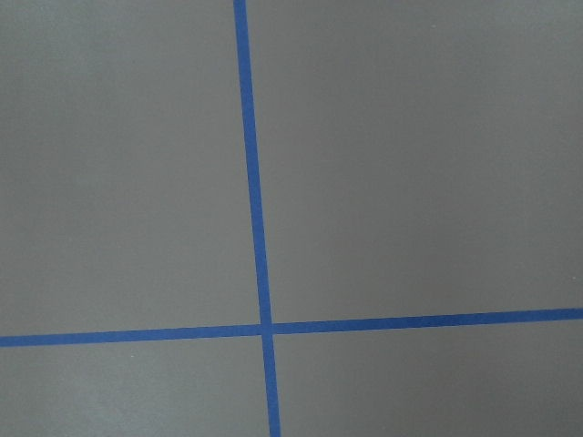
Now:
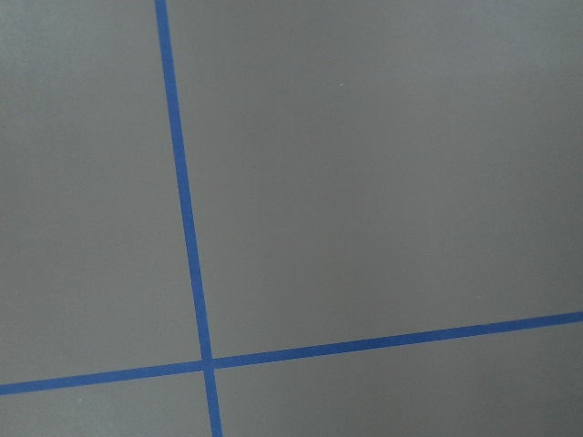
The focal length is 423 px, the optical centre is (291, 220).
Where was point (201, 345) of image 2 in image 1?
[261, 308]
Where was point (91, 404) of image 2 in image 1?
[143, 361]
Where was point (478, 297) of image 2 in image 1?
[575, 276]
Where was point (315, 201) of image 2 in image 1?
[396, 158]
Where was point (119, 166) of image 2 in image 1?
[182, 109]
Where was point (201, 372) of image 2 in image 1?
[259, 337]
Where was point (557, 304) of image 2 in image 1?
out of view
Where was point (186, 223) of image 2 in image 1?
[251, 175]
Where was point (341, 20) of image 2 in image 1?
out of view
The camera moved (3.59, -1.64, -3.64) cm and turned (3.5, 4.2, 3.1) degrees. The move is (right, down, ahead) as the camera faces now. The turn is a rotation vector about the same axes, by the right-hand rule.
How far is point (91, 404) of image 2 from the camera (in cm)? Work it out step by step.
Match in image 1: (143, 361)
Lens distortion: small
Without the rotation = (143, 361) rotated by (-3.5, -4.2, -3.1) degrees = (112, 404)
Parallax in x = 112 - 91 = 21 px
Pixels from centre = 112 - 291 = -179 px
Depth = (focal length * move right - pixels from centre * move ahead) / parallax = (423 * 3.59 - (-179) * (-3.64)) / 21 = (1518.57 - 651.56) / 21 = 867.01 / 21 = 41.3 cm
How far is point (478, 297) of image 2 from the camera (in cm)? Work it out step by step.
Match in image 1: (575, 276)
Lens distortion: small
Without the rotation = (575, 276) rotated by (-3.5, -4.2, -3.1) degrees = (537, 285)
Parallax in x = 537 - 478 = 59 px
Pixels from centre = 537 - 291 = 246 px
Depth = (focal length * move right - pixels from centre * move ahead) / parallax = (423 * 3.59 - 246 * (-3.64)) / 59 = (1518.57 - (-895.44)) / 59 = 2414.01 / 59 = 40.9 cm
